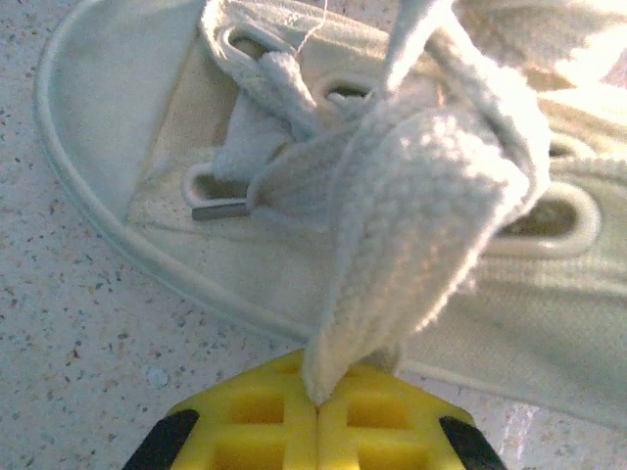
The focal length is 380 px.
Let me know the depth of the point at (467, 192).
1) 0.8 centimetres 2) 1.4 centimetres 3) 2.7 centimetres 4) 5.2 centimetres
4) 5.2 centimetres
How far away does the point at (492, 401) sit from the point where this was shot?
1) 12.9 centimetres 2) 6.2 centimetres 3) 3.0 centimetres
1) 12.9 centimetres
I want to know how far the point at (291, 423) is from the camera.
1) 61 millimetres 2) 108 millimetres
1) 61 millimetres
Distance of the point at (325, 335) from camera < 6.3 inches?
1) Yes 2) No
1) Yes
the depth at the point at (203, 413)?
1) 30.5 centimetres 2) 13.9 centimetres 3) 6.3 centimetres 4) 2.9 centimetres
3) 6.3 centimetres
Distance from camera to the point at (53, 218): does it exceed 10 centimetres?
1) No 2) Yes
2) Yes
